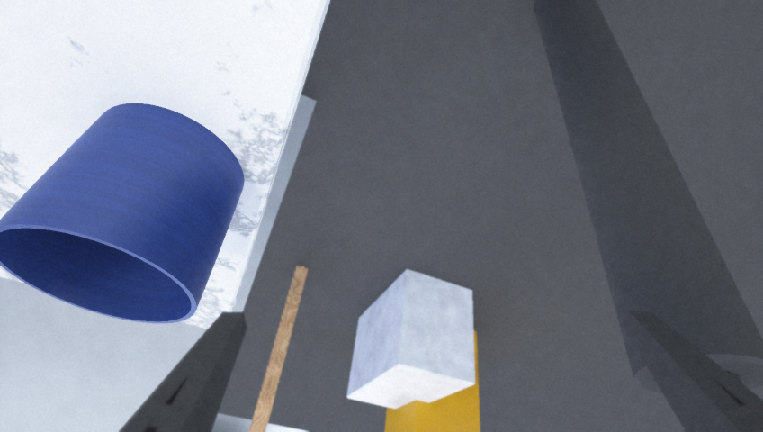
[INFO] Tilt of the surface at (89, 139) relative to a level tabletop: 88°
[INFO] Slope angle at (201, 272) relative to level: 89°
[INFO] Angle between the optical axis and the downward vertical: 52°
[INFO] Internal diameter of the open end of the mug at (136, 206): 7.5 cm
